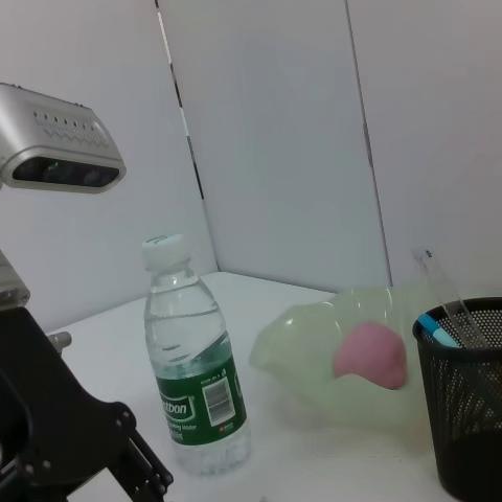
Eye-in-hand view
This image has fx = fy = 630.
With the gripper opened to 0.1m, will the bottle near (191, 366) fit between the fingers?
yep
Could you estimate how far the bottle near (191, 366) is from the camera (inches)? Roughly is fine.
18in
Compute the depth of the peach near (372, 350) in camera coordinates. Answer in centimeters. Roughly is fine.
53cm
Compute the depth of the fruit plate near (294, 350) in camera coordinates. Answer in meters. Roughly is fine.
0.58m
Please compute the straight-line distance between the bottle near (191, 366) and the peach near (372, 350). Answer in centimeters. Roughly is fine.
16cm
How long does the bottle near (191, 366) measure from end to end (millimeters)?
179mm
